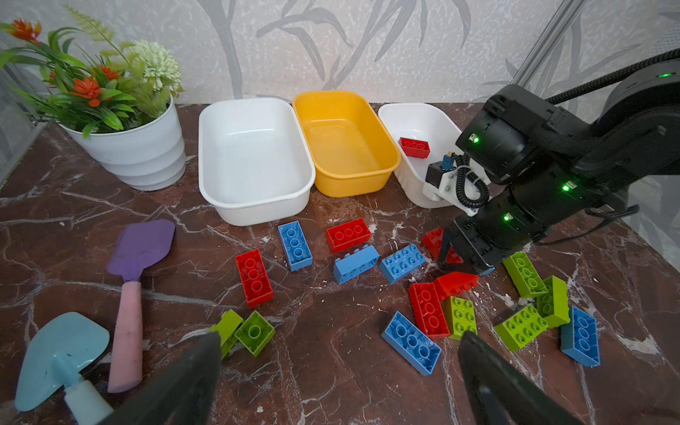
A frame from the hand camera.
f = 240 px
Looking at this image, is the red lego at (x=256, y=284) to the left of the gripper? Yes.
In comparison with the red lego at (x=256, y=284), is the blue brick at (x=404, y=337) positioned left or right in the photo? Right.
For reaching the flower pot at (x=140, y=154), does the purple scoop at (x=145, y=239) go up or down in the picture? Up.
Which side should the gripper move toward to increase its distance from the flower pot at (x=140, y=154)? Right.
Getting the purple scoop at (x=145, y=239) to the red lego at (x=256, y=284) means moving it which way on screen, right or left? Right.
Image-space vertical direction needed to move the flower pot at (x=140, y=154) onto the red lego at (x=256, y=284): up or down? Down.
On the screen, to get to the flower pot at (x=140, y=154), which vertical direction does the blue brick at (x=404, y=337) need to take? Up.
